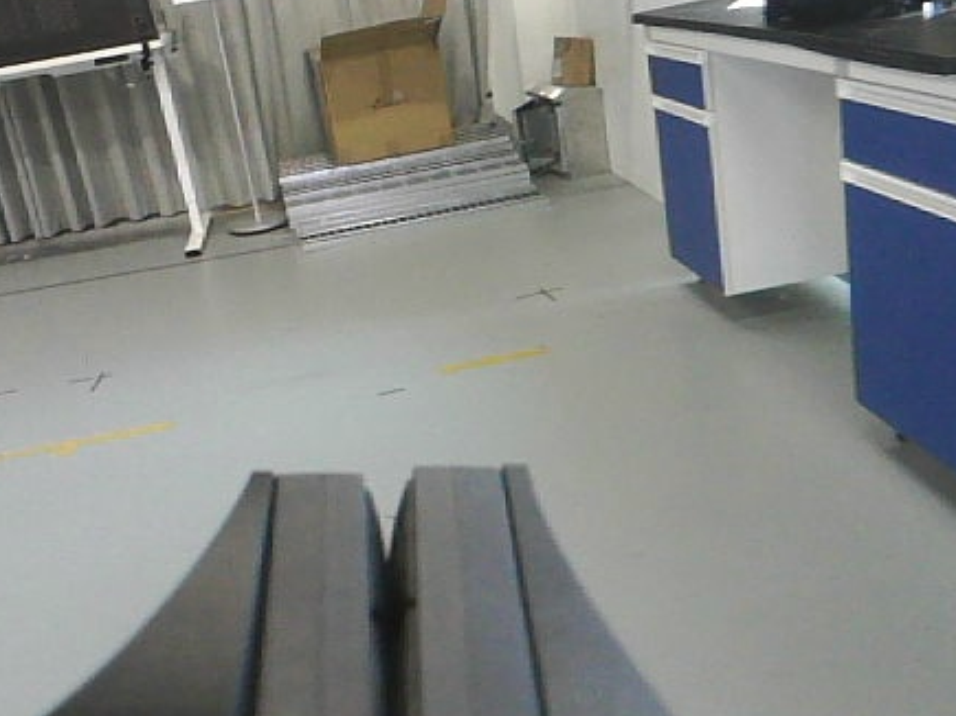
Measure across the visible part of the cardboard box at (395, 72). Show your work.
True span ≈ 49.3 cm
Edge pixels: (321, 74), (445, 72)
Span in pixels = √((445 - 321)² + (74 - 72)²) = 124 px
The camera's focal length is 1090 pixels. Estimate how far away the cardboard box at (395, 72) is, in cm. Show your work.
Depth = focal length · true span / span in pixels = 1090 · 49.3 / 124 = 433.4 cm
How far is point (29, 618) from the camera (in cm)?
191.9
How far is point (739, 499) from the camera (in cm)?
191.6
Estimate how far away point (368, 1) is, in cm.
485.2
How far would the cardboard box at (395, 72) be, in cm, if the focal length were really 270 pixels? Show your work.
Depth = focal length · true span / span in pixels = 270 · 49.3 / 124 = 107.3 cm
